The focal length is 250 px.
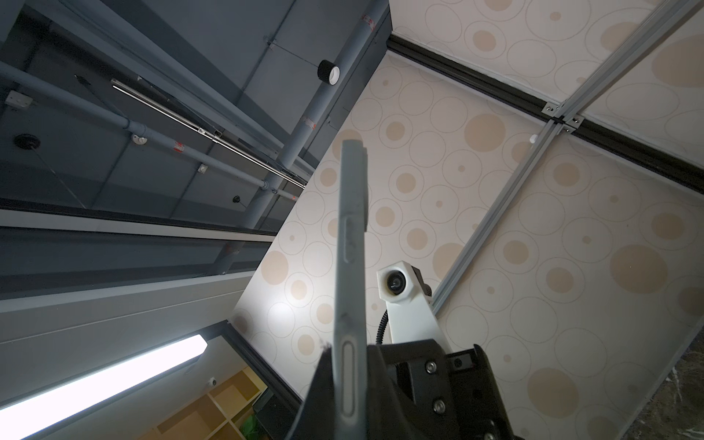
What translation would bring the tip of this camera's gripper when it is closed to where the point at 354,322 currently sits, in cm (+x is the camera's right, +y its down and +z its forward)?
(0.0, -2.1, -2.0)

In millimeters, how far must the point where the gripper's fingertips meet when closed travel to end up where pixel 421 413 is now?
87

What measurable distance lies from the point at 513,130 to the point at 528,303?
426 mm

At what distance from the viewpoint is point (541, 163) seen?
0.643 meters

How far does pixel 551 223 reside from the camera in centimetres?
62.5

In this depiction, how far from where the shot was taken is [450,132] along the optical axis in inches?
28.08

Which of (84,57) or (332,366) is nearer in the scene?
(332,366)

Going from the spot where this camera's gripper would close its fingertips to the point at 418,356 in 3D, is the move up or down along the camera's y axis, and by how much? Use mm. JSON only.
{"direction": "down", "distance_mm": 37}

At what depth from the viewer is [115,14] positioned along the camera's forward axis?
4.334ft

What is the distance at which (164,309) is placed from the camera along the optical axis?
218.2cm

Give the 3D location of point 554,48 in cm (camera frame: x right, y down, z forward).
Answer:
(42.3, -32.9, 50.9)

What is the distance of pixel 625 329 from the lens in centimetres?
56.5

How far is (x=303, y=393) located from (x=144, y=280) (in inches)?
82.38

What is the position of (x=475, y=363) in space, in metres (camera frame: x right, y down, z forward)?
(0.091, 0.098, 0.179)

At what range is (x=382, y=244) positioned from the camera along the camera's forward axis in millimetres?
733

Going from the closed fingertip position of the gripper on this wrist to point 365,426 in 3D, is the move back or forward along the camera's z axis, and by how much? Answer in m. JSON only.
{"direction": "back", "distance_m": 0.029}

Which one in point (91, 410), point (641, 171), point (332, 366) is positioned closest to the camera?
point (332, 366)

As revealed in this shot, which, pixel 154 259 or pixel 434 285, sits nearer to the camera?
pixel 434 285

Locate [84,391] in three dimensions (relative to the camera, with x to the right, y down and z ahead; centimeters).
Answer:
(-49.9, 30.1, 46.1)

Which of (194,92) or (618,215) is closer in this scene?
(618,215)

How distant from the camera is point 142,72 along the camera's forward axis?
1537mm

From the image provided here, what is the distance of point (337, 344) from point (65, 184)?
9.032 feet

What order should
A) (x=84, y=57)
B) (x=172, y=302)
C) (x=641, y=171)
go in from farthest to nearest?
(x=172, y=302) → (x=84, y=57) → (x=641, y=171)

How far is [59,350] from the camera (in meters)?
1.621

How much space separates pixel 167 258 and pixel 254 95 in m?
1.807

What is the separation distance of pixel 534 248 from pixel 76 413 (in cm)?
100.8

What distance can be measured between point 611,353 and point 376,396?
0.815 metres
